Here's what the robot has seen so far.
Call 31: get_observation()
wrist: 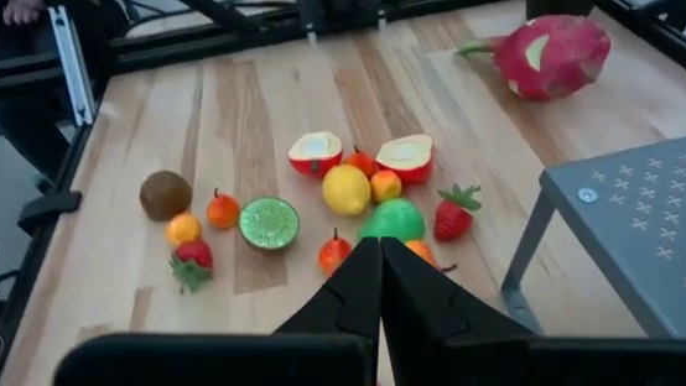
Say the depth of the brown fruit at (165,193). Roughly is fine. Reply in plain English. The brown fruit at (165,193) sits 387 mm from the camera.
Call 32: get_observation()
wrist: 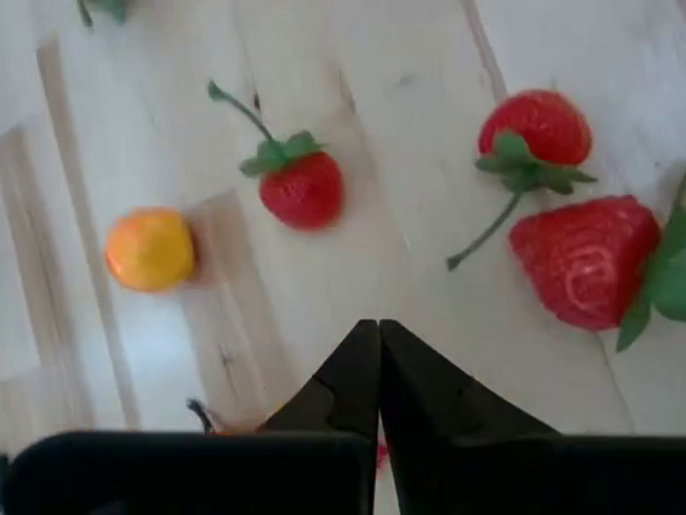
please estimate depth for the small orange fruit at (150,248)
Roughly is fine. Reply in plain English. The camera sees the small orange fruit at (150,248) at a depth of 154 mm.
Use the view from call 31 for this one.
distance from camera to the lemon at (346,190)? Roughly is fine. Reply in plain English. The lemon at (346,190) appears at a camera distance of 356 mm.
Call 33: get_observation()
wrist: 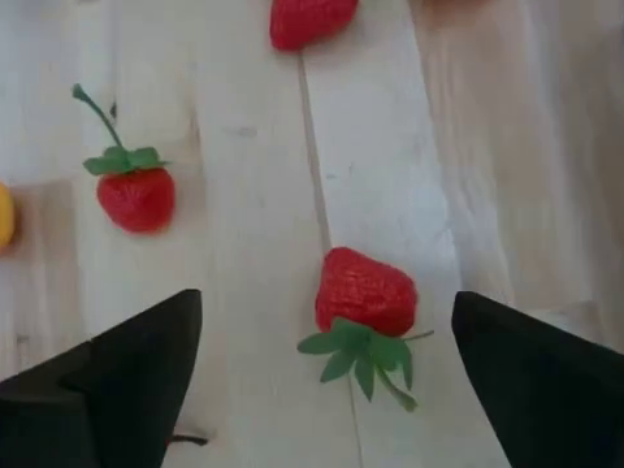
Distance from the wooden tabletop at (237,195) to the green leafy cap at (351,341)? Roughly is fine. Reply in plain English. As the crow flies, the green leafy cap at (351,341) to the wooden tabletop at (237,195) is 67 mm.
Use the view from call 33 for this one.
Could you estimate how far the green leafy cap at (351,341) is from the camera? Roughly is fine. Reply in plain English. From where the picture was taken, the green leafy cap at (351,341) is about 137 mm away.
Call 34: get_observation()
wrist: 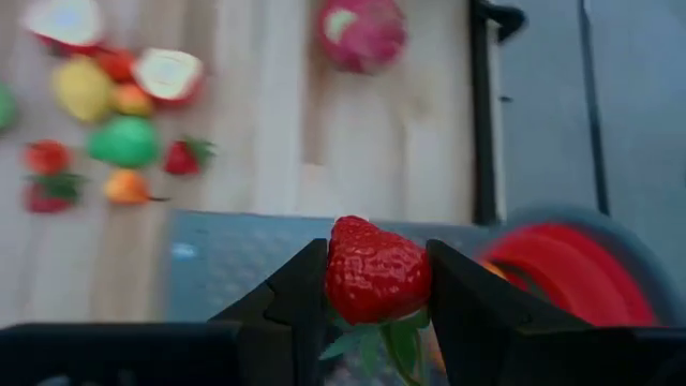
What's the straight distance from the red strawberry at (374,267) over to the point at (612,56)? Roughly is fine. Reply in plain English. In the real scene, the red strawberry at (374,267) and the point at (612,56) are separated by 2386 mm, point to point.
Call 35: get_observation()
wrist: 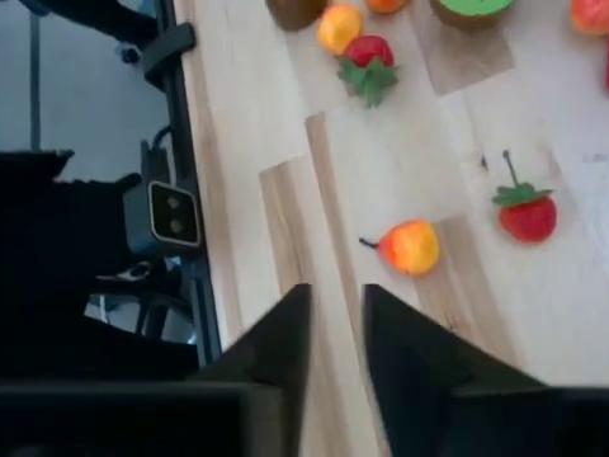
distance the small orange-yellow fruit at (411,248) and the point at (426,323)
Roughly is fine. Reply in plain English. The distance from the small orange-yellow fruit at (411,248) to the point at (426,323) is 144 mm.
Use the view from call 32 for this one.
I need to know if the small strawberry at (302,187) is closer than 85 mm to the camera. no
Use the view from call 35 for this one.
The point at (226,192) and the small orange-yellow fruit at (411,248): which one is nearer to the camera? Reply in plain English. Out of the point at (226,192) and the small orange-yellow fruit at (411,248), closest to the camera is the small orange-yellow fruit at (411,248).
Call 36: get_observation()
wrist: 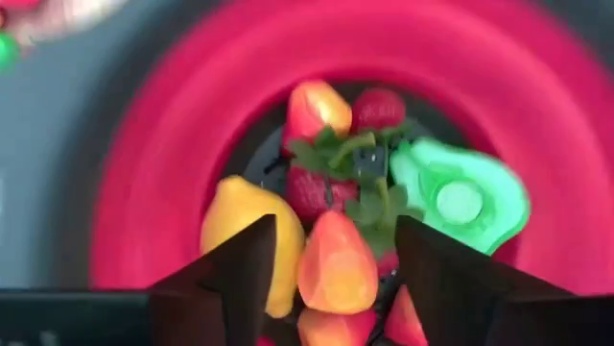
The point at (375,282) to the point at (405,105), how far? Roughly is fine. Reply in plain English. Going straight from the point at (375,282) to the point at (405,105) covers 83 mm.
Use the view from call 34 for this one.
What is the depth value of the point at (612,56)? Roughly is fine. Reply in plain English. The camera depth at the point at (612,56) is 1845 mm.
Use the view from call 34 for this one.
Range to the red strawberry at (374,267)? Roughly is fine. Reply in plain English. The range from the camera to the red strawberry at (374,267) is 91 mm.
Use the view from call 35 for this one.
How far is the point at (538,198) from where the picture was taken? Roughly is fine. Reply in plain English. The point at (538,198) has a depth from the camera of 207 mm.
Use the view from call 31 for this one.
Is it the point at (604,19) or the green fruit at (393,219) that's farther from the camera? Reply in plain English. Depth comparison of the point at (604,19) and the green fruit at (393,219): the farther is the point at (604,19).
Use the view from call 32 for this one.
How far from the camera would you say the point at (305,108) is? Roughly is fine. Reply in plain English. The distance between the lens and the point at (305,108) is 157 mm.
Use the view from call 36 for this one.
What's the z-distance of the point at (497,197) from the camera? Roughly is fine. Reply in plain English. Along the camera's viewing axis, the point at (497,197) is 131 mm out.
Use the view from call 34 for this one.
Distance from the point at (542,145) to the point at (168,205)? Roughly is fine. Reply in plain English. The distance separating the point at (168,205) and the point at (542,145) is roughly 1685 mm.
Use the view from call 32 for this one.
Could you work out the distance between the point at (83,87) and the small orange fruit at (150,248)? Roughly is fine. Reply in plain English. Going straight from the point at (83,87) to the small orange fruit at (150,248) covers 93 mm.
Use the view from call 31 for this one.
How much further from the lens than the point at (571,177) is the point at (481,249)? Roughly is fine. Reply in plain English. Along the viewing axis, the point at (481,249) lies beyond the point at (571,177) by 132 mm.
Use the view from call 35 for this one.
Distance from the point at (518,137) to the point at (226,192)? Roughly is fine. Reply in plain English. The direct distance between the point at (226,192) and the point at (518,137) works out to 197 mm.
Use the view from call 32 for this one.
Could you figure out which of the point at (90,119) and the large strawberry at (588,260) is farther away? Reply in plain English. As for the point at (90,119) and the large strawberry at (588,260), the farther away is the point at (90,119).
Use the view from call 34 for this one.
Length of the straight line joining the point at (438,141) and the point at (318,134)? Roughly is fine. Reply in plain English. The Euclidean distance from the point at (438,141) to the point at (318,134) measures 157 mm.
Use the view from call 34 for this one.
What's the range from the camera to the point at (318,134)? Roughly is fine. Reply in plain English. The point at (318,134) sits 390 mm from the camera.
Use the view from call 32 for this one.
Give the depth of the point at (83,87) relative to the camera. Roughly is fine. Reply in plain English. The image puts the point at (83,87) at a depth of 196 mm.
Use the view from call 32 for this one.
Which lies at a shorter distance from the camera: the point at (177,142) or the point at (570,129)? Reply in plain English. The point at (177,142) and the point at (570,129) differ in depth, and the closer of them is the point at (570,129).
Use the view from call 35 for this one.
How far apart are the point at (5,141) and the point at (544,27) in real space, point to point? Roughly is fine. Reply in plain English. The actual distance between the point at (5,141) and the point at (544,27) is close to 2379 mm.
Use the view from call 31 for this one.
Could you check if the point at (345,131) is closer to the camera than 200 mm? no
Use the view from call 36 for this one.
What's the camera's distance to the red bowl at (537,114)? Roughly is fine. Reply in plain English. The distance from the camera to the red bowl at (537,114) is 119 mm.
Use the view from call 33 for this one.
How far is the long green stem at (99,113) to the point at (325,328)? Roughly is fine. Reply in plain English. The actual distance between the long green stem at (99,113) and the point at (325,328) is close to 121 mm.
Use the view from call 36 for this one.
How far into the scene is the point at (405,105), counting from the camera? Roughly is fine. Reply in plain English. The point at (405,105) is at a depth of 148 mm.
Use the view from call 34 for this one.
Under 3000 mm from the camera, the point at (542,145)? yes
